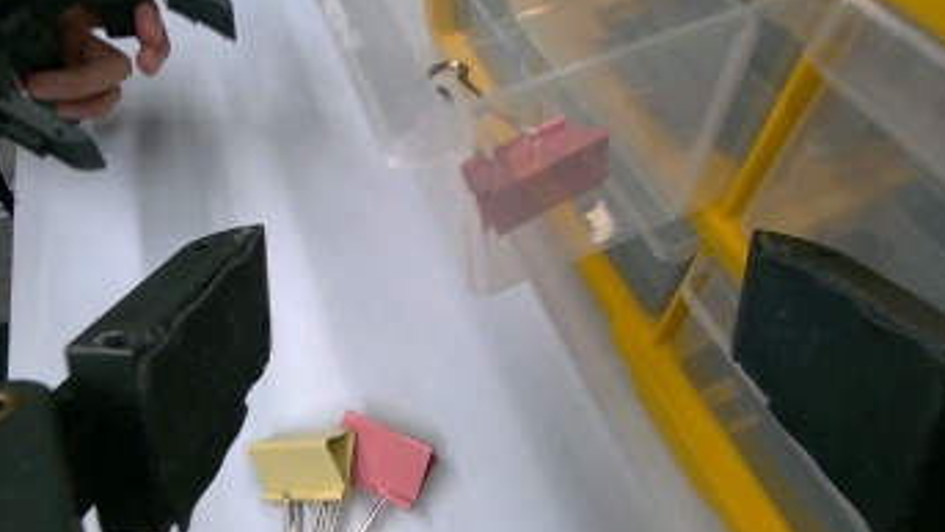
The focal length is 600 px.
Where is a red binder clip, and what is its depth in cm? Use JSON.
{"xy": [535, 172], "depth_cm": 13.2}
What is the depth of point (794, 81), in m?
0.14
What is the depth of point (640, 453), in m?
0.26
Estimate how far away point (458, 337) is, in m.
0.30
